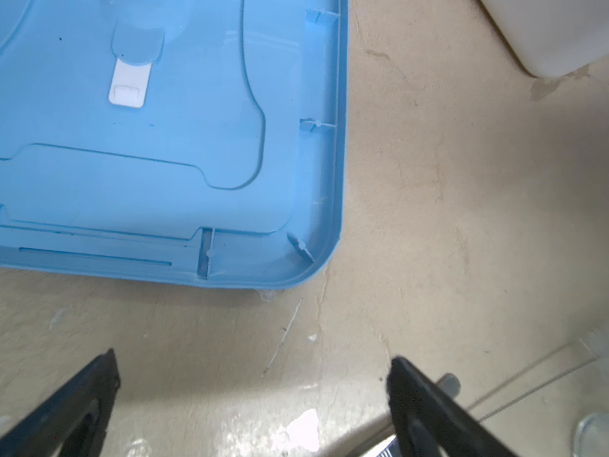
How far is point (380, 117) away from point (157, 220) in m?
0.15

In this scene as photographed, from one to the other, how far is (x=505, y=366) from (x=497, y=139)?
138 mm

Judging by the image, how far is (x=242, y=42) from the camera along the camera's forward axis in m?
0.16

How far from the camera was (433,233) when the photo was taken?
193 mm

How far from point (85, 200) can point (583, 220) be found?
1.040 feet

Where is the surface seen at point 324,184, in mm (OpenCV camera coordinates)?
(10, -25, 169)

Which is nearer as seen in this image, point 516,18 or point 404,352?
point 404,352

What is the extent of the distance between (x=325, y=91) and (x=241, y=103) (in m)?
0.06

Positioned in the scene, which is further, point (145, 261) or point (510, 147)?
point (510, 147)

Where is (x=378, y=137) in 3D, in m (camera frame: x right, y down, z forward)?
(0.046, -0.056, 0.192)

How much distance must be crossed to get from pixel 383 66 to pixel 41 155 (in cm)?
21.6

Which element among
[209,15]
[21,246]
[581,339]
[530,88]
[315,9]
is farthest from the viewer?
[530,88]

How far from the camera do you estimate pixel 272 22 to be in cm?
17.3

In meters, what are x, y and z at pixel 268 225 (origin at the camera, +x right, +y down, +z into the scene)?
(-0.021, -0.002, 0.153)

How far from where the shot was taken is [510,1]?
0.22m

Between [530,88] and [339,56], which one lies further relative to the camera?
[530,88]

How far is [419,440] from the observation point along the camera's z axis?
0.09 m

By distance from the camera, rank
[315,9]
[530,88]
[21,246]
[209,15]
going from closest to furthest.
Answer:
[21,246], [209,15], [315,9], [530,88]

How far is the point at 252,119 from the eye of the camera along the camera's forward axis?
159 mm

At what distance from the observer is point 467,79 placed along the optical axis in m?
0.22

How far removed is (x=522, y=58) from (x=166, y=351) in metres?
0.30

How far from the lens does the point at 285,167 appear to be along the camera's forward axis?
0.16m

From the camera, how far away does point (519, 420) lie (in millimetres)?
191
